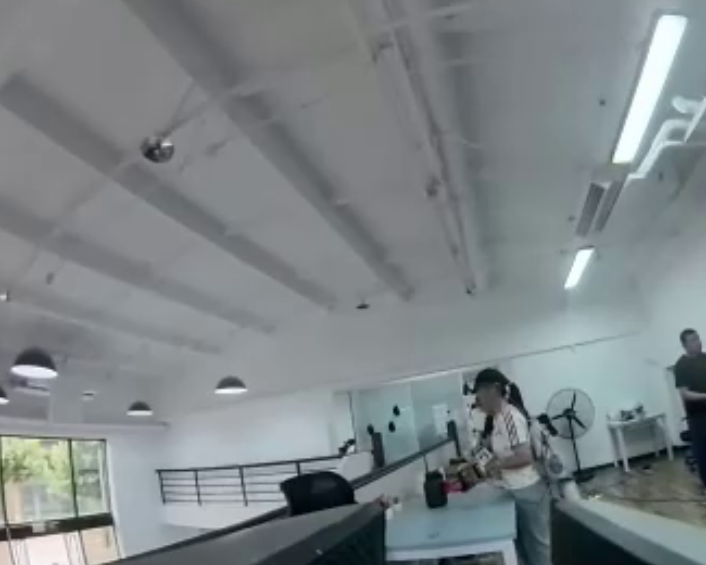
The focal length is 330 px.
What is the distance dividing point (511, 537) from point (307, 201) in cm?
328.2

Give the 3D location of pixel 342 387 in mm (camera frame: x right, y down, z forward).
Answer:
(-252, 1858, 5838)

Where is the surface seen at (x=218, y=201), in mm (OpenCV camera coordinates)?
(-1502, -907, 3828)

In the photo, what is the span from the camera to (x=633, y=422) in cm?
326.9

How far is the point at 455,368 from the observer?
518.2cm

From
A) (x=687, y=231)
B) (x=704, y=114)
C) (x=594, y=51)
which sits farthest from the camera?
(x=687, y=231)

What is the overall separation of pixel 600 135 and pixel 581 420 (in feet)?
13.274

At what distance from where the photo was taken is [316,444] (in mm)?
5551

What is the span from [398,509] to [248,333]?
582.3 centimetres

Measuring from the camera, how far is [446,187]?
308.2 centimetres

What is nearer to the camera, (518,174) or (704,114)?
(704,114)

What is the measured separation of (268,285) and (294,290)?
0.444 meters

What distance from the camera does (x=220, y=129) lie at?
2.867 meters

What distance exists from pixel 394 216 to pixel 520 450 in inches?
123.64

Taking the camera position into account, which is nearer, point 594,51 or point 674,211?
point 594,51

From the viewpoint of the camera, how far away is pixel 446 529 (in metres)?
1.249

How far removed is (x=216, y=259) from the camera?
4748 millimetres

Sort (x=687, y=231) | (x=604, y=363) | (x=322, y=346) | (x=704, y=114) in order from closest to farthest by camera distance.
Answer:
(x=704, y=114) < (x=687, y=231) < (x=604, y=363) < (x=322, y=346)

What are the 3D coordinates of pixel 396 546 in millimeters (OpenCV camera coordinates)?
(110, 1156, 1178)

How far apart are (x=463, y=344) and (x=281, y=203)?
3.553 metres

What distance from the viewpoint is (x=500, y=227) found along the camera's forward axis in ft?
12.866

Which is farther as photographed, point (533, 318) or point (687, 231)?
point (533, 318)

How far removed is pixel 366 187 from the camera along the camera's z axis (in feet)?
11.773
